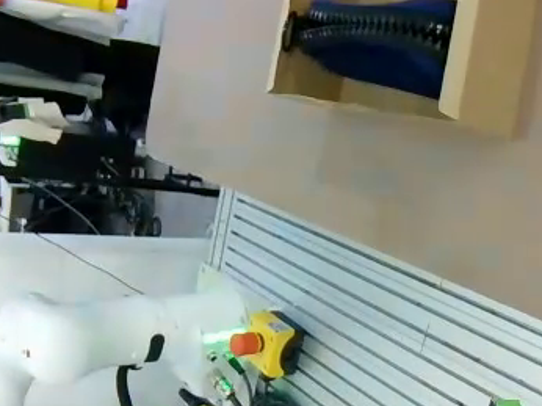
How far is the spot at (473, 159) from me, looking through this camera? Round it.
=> 0.47 m from the camera.
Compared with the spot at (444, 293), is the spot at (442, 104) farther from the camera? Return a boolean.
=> false
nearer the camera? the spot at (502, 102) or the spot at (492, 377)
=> It looks like the spot at (502, 102) is nearer.
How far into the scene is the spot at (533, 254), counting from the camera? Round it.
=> Around 0.42 m.
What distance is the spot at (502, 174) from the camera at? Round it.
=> It's roughly 0.45 m from the lens.
